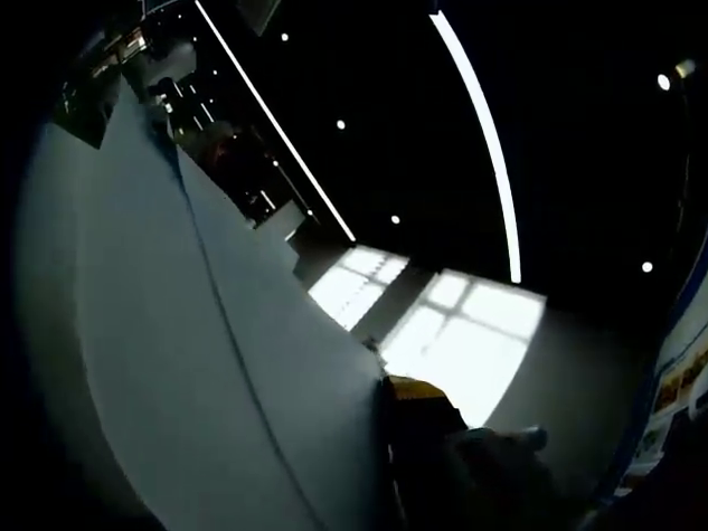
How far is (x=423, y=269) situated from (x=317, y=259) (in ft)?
9.38

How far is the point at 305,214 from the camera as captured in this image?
20.223ft

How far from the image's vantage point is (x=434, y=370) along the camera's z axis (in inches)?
94.75

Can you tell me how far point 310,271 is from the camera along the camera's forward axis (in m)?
5.48

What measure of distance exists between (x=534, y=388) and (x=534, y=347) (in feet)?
1.60

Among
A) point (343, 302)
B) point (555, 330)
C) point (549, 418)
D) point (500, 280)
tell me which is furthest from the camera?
point (343, 302)

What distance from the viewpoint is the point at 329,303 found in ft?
14.03

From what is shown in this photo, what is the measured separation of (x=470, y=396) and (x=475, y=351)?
541mm

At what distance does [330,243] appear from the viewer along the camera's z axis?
5983 mm

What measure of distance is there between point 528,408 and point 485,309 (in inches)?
54.90

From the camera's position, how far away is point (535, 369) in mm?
1710

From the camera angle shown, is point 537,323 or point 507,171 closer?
point 507,171

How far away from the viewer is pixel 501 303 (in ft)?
8.23

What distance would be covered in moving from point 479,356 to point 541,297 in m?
1.10

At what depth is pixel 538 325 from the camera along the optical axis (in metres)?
2.01

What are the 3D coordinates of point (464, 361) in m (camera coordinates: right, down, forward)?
(1.216, 1.082, 2.274)

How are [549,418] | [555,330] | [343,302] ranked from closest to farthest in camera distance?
1. [549,418]
2. [555,330]
3. [343,302]

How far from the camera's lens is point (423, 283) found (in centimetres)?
346.1

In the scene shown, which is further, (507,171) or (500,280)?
(500,280)

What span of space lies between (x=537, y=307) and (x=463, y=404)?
1.44m

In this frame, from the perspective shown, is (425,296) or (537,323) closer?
(537,323)

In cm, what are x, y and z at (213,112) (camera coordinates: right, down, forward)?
(-350.7, -364.1, 403.6)

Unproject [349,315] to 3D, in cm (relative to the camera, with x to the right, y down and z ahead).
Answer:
(-7.8, 81.9, 380.3)
